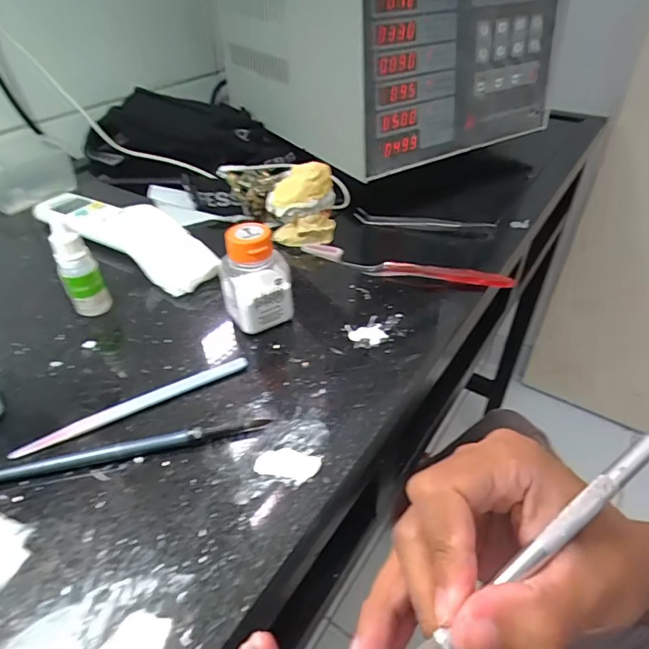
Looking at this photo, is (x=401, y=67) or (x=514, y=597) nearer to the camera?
(x=514, y=597)

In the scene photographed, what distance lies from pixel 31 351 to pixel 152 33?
2.258ft

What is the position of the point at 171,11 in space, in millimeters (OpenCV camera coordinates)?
(-237, -485, 711)

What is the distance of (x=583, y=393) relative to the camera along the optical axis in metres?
1.126

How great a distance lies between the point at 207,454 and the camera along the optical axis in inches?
10.21

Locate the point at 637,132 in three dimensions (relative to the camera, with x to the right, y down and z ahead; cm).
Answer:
(55.8, -34.2, 81.8)

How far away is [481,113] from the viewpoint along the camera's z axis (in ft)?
1.925

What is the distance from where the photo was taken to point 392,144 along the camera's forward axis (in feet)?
1.710

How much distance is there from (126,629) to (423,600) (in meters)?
0.126

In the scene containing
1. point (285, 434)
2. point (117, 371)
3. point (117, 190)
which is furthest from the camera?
point (117, 190)

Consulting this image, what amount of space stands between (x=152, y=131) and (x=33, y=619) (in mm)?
579

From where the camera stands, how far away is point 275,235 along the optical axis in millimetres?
472

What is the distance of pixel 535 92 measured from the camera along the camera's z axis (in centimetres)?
62.0

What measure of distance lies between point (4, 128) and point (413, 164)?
504 millimetres

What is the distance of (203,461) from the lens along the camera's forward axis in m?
0.256

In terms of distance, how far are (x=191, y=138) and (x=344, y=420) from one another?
49.2 centimetres

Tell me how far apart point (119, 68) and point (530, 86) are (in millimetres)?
748

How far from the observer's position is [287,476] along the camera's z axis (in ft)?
0.813

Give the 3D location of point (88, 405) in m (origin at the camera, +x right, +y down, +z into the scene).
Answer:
(-0.148, 0.051, 0.288)

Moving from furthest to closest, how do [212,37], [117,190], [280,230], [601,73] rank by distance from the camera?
[601,73], [212,37], [117,190], [280,230]

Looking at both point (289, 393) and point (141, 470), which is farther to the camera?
point (289, 393)

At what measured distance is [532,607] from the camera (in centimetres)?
14.4
